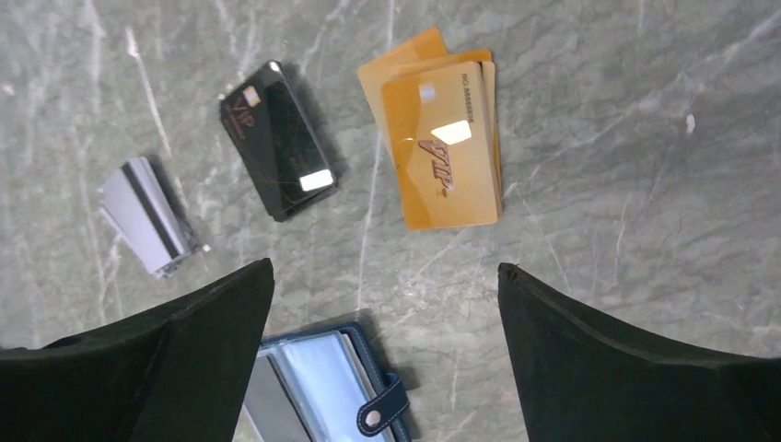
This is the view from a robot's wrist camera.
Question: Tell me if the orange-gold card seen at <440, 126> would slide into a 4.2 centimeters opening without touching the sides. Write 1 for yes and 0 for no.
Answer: 0

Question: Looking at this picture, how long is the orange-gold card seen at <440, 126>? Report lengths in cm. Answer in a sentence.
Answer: Measured along its longest side, the orange-gold card seen at <440, 126> is about 8.5 centimeters.

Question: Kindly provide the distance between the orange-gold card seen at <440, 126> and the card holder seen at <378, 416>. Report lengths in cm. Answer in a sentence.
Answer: Going straight from the orange-gold card seen at <440, 126> to the card holder seen at <378, 416> covers 18.1 centimeters.

